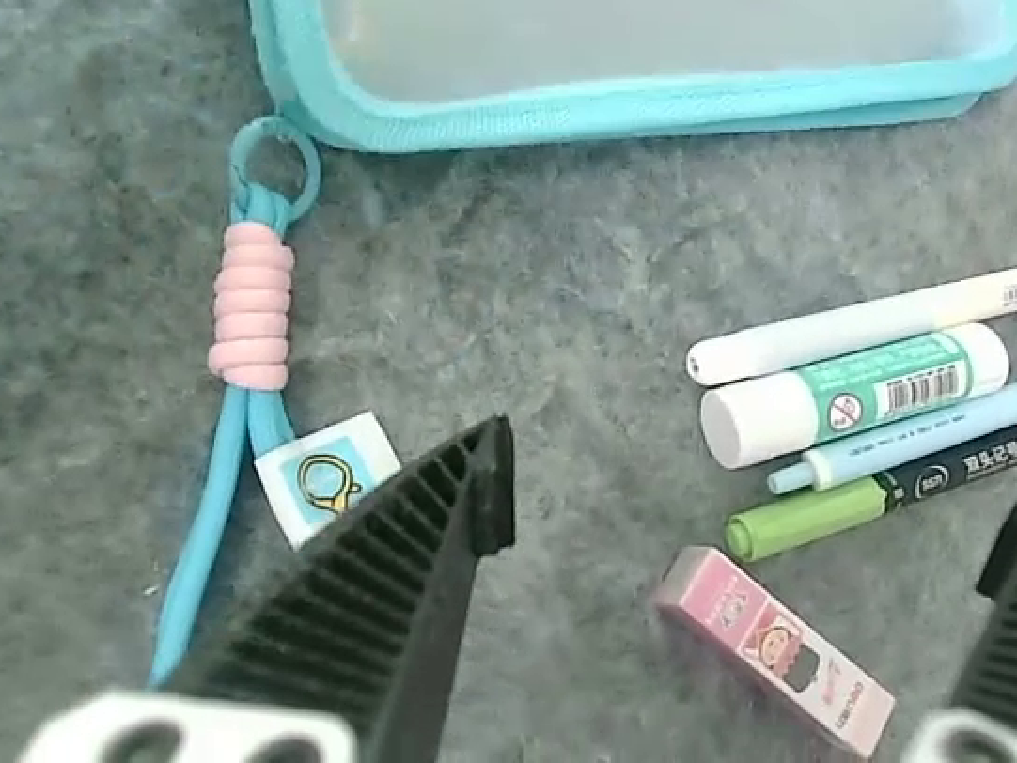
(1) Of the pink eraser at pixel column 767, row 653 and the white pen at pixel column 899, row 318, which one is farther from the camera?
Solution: the white pen
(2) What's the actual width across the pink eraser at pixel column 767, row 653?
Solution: roughly 1.7 cm
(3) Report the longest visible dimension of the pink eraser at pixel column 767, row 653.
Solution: roughly 6.2 cm
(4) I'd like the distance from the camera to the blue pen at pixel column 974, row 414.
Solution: roughly 22.5 cm
